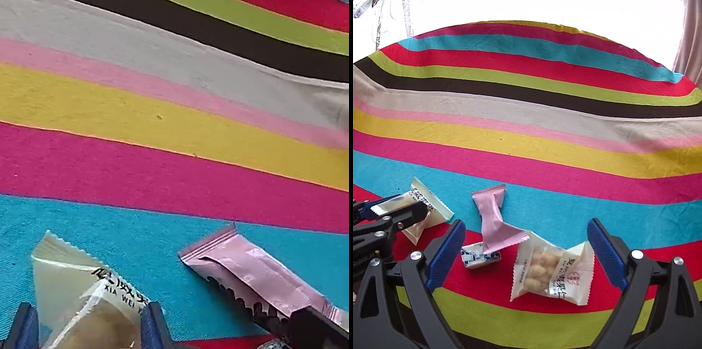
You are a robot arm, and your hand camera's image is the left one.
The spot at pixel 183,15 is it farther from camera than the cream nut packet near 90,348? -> Yes.
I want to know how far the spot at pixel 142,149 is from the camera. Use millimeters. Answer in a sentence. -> The spot at pixel 142,149 sits about 216 millimetres away.
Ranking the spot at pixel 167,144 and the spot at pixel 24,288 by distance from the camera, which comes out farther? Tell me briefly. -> The spot at pixel 167,144, by depth.
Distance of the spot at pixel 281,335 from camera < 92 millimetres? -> No.
